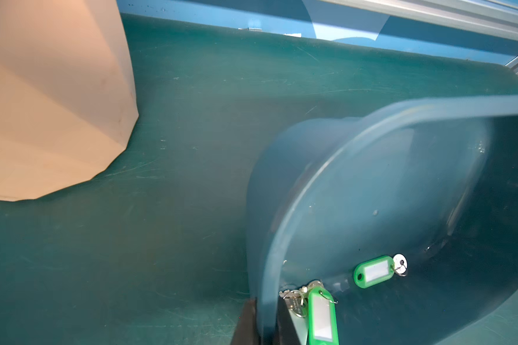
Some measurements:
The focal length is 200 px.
<question>How far from the tips of my gripper is the peach flowerpot at pixel (48, 90)? Reply in plain English.</question>
<answer>Straight-line range from the fingertips to the peach flowerpot at pixel (48, 90): 14.3 cm.</answer>
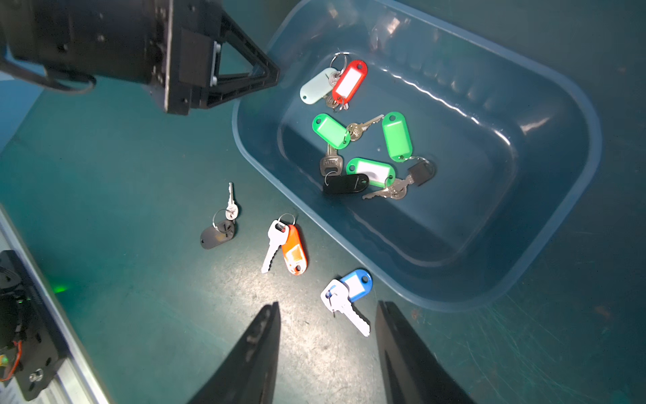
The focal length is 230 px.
<question>How far from the tips of my gripper is the black-tag key at pixel (217, 236)? Reply in plain English.</question>
<answer>Straight-line range from the fingertips to the black-tag key at pixel (217, 236): 21.1 cm.</answer>
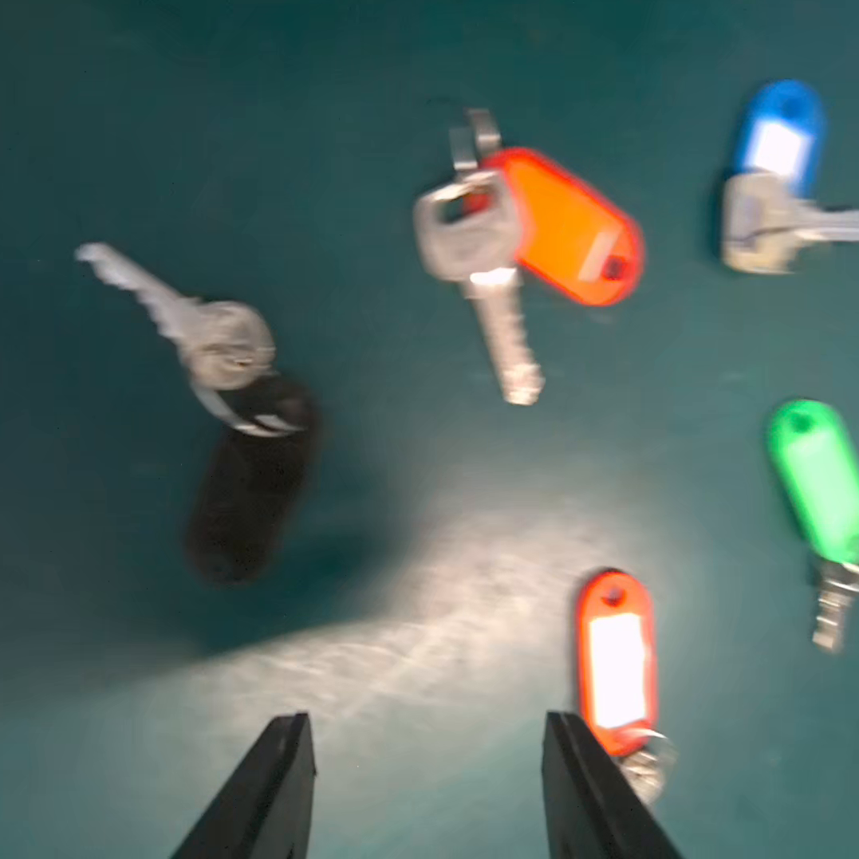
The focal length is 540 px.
<question>How far from the tips of my gripper is the black fob at pixel (251, 475)? Reply in plain English.</question>
<answer>Straight-line range from the fingertips to the black fob at pixel (251, 475): 6.1 cm.</answer>
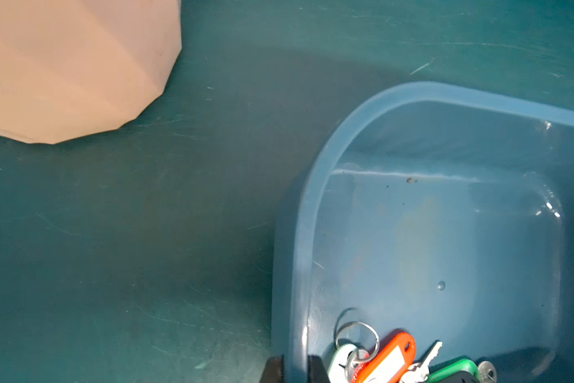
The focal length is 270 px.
<question>How far from the tips of my gripper is the storage box at pixel (457, 92)? Reply in plain English.</question>
<answer>Straight-line range from the fingertips to the storage box at pixel (457, 92): 11.5 cm.</answer>
